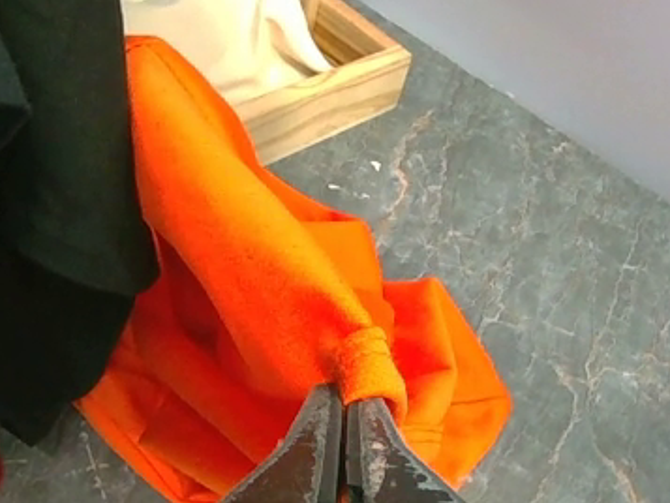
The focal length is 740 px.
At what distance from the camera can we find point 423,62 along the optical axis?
2.287 feet

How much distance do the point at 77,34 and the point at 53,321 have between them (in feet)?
0.412

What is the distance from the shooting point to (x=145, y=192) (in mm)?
208

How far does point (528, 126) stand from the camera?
2.174 feet

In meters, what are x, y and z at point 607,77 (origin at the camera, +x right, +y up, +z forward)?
(0.250, 0.159, 0.676)

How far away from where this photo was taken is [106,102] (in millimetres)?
195

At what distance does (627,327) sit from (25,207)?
1.423 feet

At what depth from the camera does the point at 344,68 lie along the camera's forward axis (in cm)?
56.3

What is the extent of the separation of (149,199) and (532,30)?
583mm

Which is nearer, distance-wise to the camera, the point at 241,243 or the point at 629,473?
the point at 241,243

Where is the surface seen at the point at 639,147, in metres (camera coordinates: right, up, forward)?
(0.286, 0.098, 0.687)

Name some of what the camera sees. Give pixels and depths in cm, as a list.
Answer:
- t-shirt (291,289): 16.4 cm

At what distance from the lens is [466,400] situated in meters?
0.376

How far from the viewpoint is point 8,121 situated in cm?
14.7

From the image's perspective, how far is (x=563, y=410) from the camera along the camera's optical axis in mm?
455

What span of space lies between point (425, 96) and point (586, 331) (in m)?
0.265

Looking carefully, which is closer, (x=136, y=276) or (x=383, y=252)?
(x=136, y=276)

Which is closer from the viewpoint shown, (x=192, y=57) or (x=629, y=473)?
(x=629, y=473)
